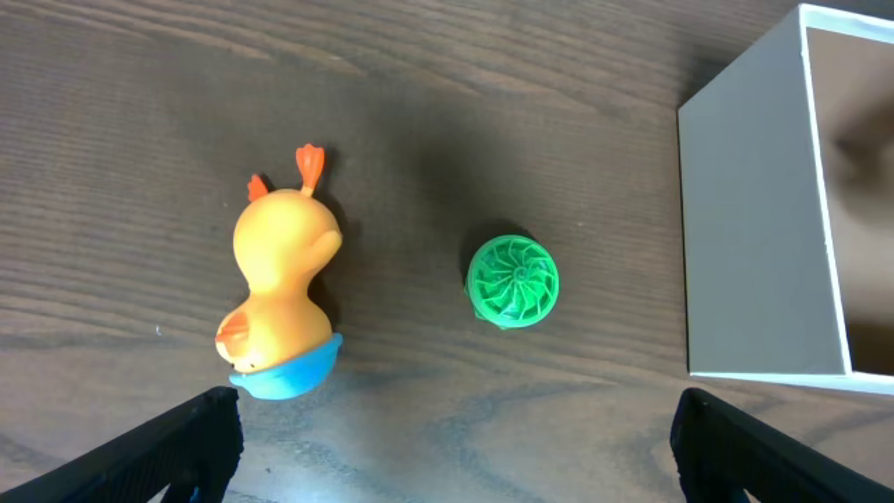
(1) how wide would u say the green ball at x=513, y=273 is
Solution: approx. 5 cm
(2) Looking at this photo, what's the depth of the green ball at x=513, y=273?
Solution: approx. 25 cm
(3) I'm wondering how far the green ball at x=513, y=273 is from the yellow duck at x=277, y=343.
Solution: approx. 12 cm
